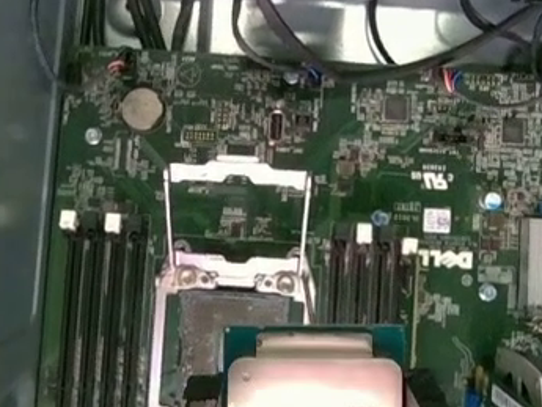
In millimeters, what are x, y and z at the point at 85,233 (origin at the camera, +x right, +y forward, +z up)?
(-86, 292, -13)

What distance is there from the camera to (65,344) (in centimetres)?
30.0

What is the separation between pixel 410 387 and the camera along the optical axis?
14.6 cm

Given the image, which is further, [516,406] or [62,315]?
[62,315]

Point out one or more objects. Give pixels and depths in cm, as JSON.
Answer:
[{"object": "board", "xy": [406, 154], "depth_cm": 30.2}]

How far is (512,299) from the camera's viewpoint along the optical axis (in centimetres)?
30.3

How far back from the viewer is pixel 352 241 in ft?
0.957

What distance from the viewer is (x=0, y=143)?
0.801 feet

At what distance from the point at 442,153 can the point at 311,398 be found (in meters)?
0.184

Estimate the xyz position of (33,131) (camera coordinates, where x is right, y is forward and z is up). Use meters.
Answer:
(-0.106, 0.278, 0.032)

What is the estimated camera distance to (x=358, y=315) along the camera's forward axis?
29.9 centimetres

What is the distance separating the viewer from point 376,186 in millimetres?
303

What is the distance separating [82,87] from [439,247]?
0.186m

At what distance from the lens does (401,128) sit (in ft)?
0.992

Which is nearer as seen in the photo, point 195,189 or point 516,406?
point 516,406

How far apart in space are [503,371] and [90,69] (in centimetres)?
23.5

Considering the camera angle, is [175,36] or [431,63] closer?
[431,63]

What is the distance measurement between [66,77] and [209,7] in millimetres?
80
